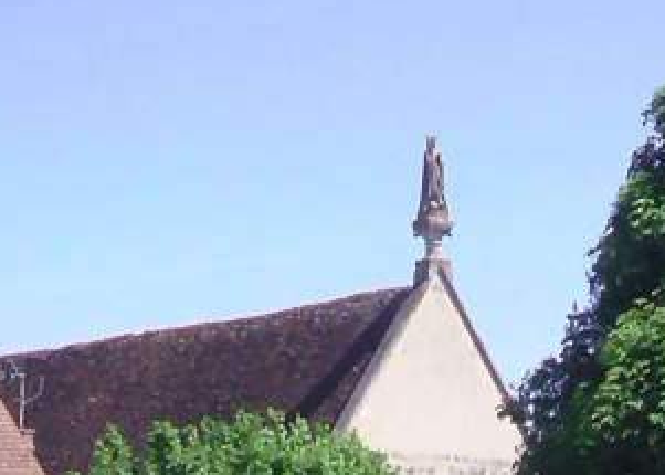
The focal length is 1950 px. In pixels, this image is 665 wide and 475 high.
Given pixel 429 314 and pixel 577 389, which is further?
pixel 429 314

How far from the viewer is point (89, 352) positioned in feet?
138

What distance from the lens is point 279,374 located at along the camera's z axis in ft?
124

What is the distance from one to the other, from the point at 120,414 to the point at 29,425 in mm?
2712

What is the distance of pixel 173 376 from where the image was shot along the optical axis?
39.5 meters

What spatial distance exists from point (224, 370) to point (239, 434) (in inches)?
309

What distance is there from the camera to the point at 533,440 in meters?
32.5

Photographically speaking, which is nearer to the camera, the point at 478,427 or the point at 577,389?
the point at 577,389

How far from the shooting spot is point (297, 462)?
30.1 metres

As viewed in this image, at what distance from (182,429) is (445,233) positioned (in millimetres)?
6635

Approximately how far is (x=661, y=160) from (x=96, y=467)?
34.7ft

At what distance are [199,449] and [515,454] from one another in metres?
10.3

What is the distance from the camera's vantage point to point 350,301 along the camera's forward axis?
38.8 m

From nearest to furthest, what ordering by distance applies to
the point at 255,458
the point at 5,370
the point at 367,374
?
the point at 255,458 < the point at 367,374 < the point at 5,370

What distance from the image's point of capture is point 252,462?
2998cm

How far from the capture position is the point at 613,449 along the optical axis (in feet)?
96.5

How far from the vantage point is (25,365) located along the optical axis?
142 feet

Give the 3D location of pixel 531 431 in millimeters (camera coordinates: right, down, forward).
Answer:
(3359, 3284, 32945)

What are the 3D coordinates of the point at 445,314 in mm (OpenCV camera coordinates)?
(2200, 1509, 38063)

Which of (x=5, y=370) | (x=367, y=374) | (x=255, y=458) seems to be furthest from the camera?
(x=5, y=370)

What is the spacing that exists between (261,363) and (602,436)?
10.5 m

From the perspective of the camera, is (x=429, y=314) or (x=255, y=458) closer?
(x=255, y=458)

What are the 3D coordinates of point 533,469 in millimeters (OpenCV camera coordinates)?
(3253, 3753, 31559)
